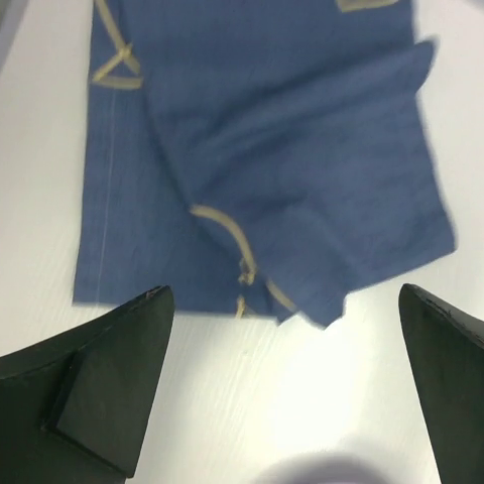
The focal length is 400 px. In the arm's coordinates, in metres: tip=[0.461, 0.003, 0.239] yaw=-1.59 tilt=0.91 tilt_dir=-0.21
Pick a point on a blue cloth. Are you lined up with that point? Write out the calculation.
Blue cloth: at (280, 116)
Going straight down, the gripper lands at: (232, 267)
Gap right in the image ~ 0.039 m
Gap up in the image ~ 0.132 m
Image right, in the arm's axes = (cos(yaw), sin(yaw)) = (cos(-1.59), sin(-1.59)) = (-0.019, -1.000)
Image up, in the arm's axes = (-sin(yaw), cos(yaw)) = (1.000, -0.019)
Move = gap right * image right + gap up * image up = 0.039 * (-0.019, -1.000) + 0.132 * (1.000, -0.019) = (0.131, -0.042) m
Goal = tip + move = (0.461, 0.003) + (0.131, -0.042) = (0.592, -0.039) m
Distance to move = sqrt(0.131**2 + (-0.042)**2) = 0.138 m
Lined up (within 0.02 m)? 0.138 >= 0.02, so no
